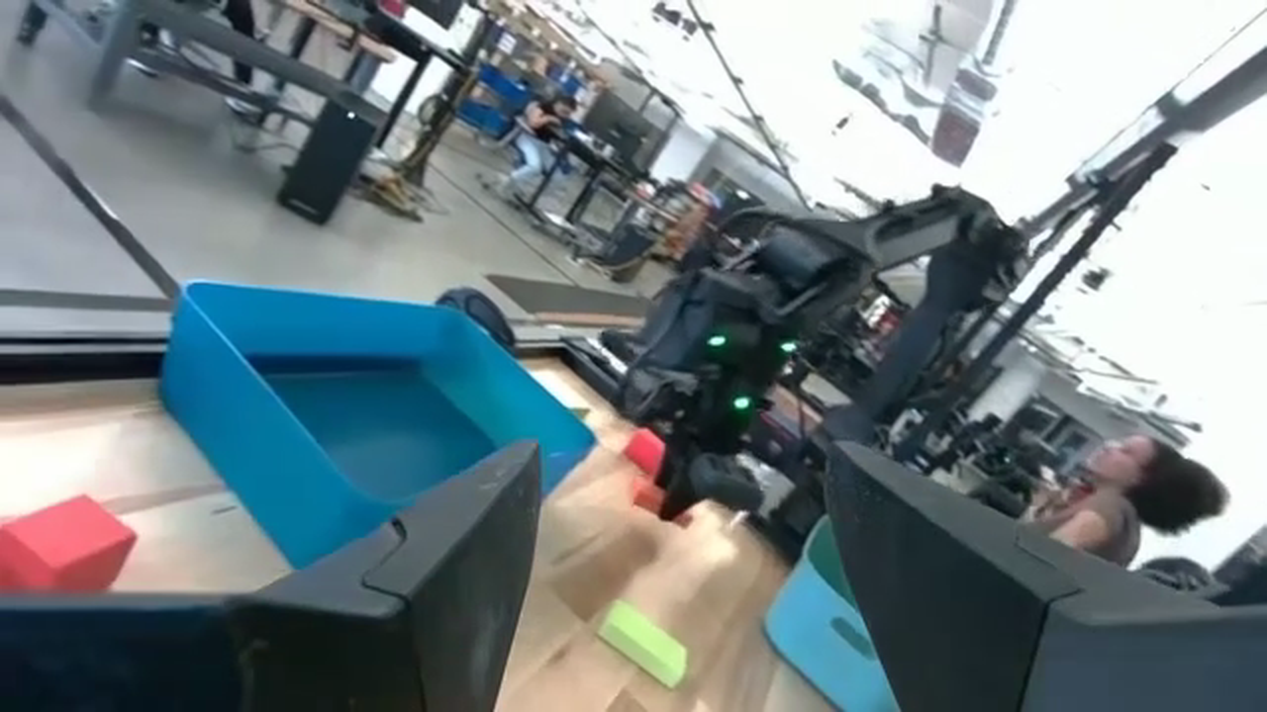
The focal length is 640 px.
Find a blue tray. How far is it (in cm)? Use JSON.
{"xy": [341, 396], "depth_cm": 47.1}
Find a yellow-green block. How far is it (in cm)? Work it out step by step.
Pixel: (630, 633)
Endpoints: (608, 615), (684, 672)
Size in the image = sqrt((684 - 608)^2 + (672 - 615)^2) = 95 px
Actual size: about 6.2 cm
Distance = focal length * actual size / size in the image = 640 * 6.2 / 95 = 41.8 cm
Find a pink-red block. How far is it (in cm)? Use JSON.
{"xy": [68, 542], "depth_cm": 23.6}
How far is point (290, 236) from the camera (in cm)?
288.8
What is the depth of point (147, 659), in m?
0.034
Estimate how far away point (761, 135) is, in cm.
453.4
